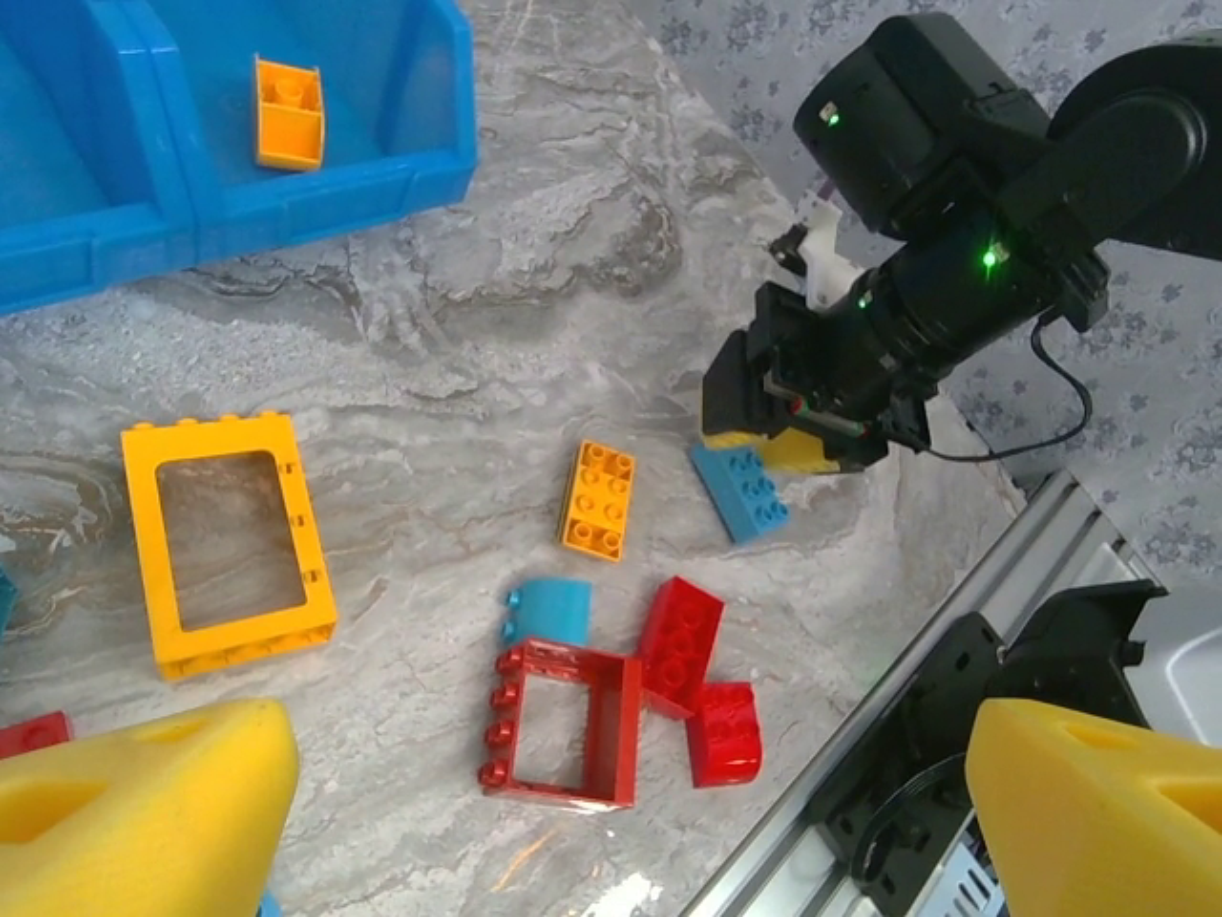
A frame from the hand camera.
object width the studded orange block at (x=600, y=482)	31 millimetres.
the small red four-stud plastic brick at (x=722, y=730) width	36 millimetres.
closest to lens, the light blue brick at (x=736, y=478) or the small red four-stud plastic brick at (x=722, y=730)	The small red four-stud plastic brick.
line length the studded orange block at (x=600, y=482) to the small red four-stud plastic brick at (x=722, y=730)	138 millimetres.
